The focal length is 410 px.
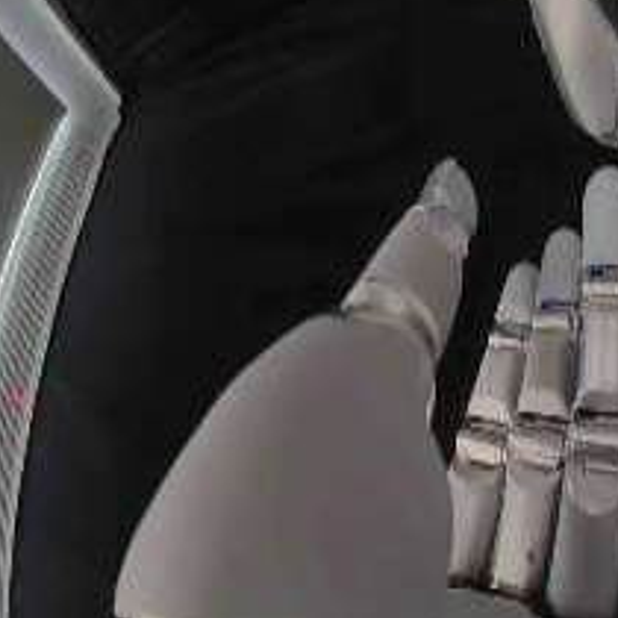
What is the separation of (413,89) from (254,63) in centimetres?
62.4

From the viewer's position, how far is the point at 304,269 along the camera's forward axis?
88.3cm

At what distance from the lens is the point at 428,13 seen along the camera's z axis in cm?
101.3

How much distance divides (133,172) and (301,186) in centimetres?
79.4

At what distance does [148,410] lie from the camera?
0.967 meters

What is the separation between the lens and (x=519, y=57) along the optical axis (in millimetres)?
815

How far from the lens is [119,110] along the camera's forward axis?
1715 mm

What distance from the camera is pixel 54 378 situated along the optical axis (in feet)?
4.067

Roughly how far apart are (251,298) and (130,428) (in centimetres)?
41.6

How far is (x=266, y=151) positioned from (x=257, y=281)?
0.328m

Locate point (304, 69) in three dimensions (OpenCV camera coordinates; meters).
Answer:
(-0.033, -0.572, 1.155)

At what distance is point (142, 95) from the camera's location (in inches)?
65.71

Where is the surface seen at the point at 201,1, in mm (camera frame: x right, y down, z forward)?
(-455, -940, 1415)

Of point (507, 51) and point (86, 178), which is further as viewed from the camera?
point (86, 178)

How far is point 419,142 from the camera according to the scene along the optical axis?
855 millimetres

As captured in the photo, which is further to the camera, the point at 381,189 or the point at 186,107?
the point at 186,107

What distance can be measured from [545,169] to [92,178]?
1611mm

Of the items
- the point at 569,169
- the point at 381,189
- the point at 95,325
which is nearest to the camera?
the point at 569,169

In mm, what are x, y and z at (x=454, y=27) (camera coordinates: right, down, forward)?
(355, -611, 944)

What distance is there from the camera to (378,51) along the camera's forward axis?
3.401 ft

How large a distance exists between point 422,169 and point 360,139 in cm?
18.7

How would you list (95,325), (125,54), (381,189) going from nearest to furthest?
(381,189)
(95,325)
(125,54)
